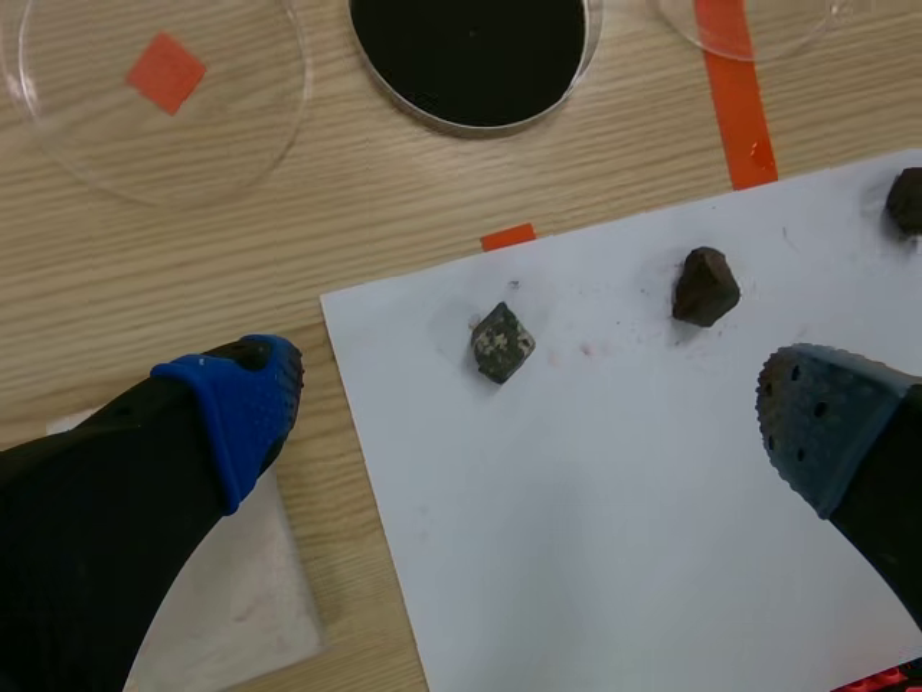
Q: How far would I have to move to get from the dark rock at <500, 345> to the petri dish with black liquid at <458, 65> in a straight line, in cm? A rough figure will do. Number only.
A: 10
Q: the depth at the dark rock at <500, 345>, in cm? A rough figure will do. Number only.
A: 19
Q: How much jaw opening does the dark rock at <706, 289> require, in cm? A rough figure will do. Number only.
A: 2
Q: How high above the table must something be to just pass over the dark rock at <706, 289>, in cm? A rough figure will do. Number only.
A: 2
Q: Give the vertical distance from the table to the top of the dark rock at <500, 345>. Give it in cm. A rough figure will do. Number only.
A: 2
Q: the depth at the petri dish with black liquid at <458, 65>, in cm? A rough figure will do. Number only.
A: 20
